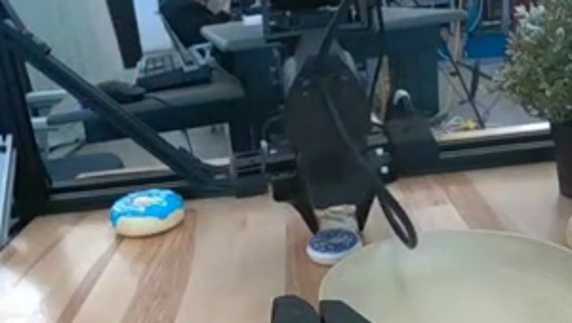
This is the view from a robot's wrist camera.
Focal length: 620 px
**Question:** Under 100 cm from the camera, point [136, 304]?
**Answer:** yes

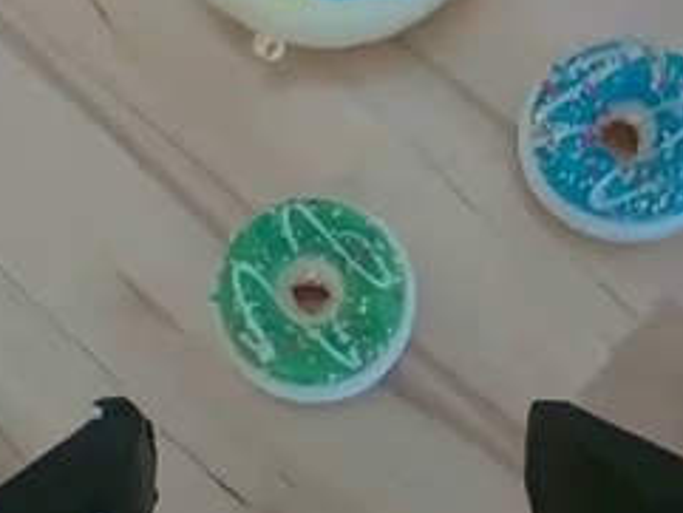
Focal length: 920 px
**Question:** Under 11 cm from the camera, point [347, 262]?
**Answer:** no

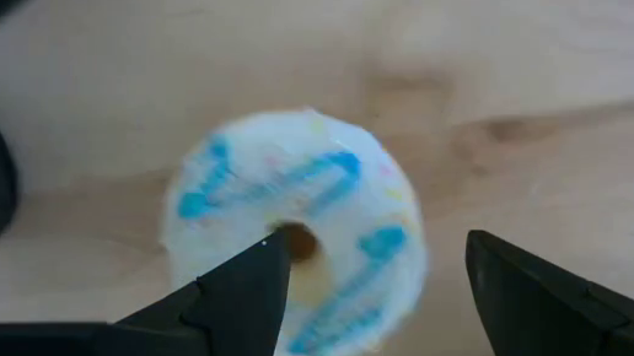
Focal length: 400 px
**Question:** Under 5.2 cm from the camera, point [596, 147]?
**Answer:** no

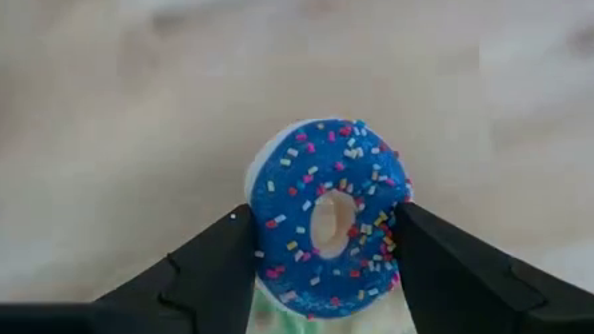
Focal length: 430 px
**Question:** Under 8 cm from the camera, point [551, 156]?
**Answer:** no

